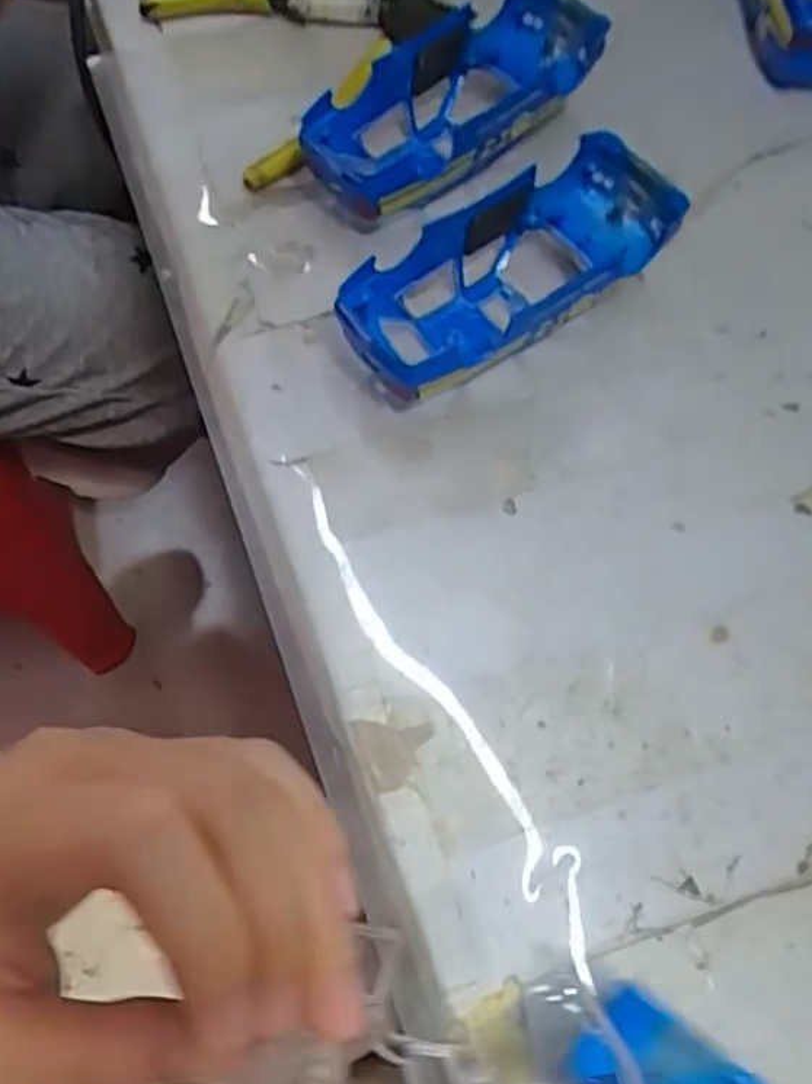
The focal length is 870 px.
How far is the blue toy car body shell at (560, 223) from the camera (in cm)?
33.0
